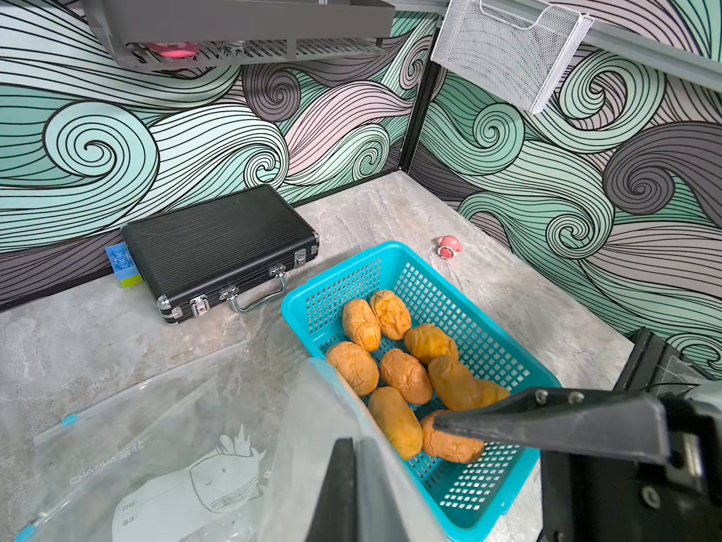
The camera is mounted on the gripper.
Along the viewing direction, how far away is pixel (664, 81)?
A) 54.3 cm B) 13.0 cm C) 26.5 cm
A) 54.3 cm
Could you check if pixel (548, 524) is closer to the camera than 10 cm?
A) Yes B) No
B) No
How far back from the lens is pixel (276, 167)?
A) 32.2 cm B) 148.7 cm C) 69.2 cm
C) 69.2 cm
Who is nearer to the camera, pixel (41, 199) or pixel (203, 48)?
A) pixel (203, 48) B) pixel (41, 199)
A) pixel (203, 48)
